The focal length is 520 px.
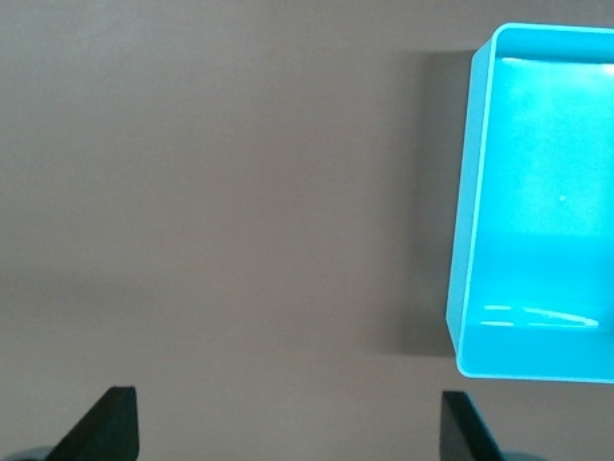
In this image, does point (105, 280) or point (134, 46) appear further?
point (105, 280)

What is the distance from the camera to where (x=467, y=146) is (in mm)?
516

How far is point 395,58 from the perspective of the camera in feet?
1.718

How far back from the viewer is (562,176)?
1.761 ft

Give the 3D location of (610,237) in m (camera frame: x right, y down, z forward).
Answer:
(0.330, 0.008, 0.547)

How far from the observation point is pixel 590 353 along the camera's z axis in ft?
1.704

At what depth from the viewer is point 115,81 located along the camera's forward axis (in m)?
0.545

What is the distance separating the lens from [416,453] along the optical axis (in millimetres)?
619

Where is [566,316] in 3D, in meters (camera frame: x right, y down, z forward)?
(0.291, 0.097, 0.569)

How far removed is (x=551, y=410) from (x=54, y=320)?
1.923 ft

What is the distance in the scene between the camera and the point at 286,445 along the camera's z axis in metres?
0.627

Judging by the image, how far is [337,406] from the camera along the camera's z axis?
2.008ft

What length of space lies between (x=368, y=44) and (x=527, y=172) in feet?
0.705

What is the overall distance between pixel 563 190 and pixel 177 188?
1.365ft

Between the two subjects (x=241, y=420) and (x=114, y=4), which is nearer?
(x=114, y=4)

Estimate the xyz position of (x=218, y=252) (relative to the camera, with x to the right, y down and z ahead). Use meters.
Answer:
(-0.097, 0.024, 0.579)

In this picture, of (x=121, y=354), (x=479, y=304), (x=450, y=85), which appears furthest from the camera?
(x=121, y=354)

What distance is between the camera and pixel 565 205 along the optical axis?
543mm

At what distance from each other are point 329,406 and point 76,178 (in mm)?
384

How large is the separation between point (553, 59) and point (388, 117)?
0.583 feet

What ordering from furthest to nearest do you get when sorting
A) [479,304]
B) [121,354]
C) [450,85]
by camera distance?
1. [121,354]
2. [479,304]
3. [450,85]

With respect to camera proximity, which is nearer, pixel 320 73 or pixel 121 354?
pixel 320 73

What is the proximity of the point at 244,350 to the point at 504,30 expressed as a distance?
16.83 inches
